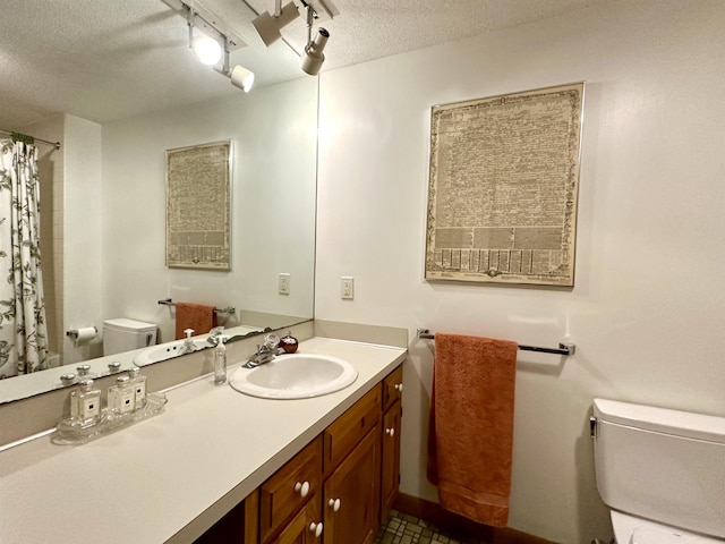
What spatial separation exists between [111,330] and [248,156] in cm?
98

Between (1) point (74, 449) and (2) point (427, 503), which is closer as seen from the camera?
(1) point (74, 449)

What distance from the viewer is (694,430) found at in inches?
42.4

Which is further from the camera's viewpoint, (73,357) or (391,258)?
(391,258)

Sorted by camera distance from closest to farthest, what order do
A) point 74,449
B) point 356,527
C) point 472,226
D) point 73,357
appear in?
point 74,449 < point 73,357 < point 356,527 < point 472,226

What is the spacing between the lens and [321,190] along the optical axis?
5.99 feet

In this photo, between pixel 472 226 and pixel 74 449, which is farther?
pixel 472 226

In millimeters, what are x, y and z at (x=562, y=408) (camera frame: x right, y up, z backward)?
(837, -571, -1377)

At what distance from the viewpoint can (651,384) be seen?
1247 mm

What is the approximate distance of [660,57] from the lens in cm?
121

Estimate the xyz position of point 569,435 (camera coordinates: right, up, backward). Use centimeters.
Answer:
(86, -68, -137)

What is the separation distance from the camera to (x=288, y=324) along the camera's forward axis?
5.67 feet

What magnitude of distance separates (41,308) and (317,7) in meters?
1.41

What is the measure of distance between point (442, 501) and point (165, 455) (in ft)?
4.07

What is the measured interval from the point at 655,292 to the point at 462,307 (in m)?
0.70

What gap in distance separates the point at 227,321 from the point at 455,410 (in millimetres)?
1093

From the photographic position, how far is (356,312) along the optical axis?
175 cm

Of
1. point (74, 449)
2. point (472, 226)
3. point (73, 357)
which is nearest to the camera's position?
point (74, 449)

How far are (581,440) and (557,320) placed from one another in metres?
0.50

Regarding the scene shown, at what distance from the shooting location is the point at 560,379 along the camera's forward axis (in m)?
1.38

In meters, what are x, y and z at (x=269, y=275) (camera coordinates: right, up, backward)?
(-0.49, -0.02, -1.73)

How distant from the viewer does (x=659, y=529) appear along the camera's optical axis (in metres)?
1.09

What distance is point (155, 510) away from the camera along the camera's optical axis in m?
0.59
